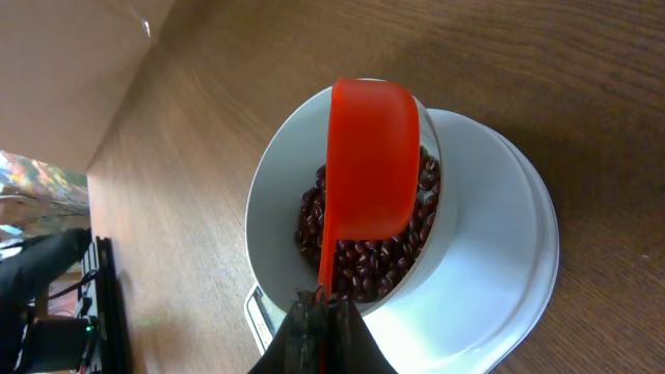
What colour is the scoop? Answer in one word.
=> Red
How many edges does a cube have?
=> A cube has twelve edges.
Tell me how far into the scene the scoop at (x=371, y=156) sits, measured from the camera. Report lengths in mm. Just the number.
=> 109
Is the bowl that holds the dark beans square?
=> No, it's round.
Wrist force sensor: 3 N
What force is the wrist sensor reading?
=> The wrist sensor is reading 3 N.
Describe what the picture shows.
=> A scoop is held over a round bowl of small dark beans, with a white plate beside it on a brown wooden surface.
